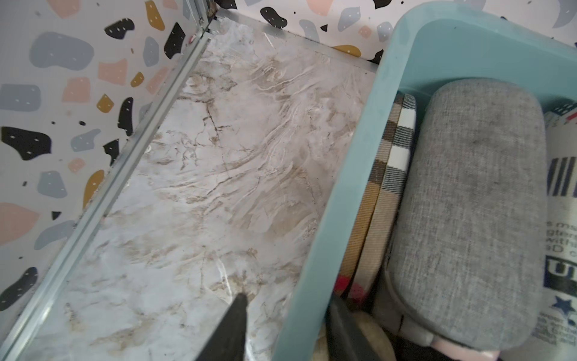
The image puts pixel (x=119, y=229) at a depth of 25.0 cm.
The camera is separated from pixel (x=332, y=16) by 31.9 cm.
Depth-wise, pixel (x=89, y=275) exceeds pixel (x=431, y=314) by 14.9 cm.
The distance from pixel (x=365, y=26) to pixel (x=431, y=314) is 37.1 cm.
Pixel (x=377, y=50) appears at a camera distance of 33.8 cm.
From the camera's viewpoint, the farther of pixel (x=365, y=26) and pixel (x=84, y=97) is pixel (x=365, y=26).
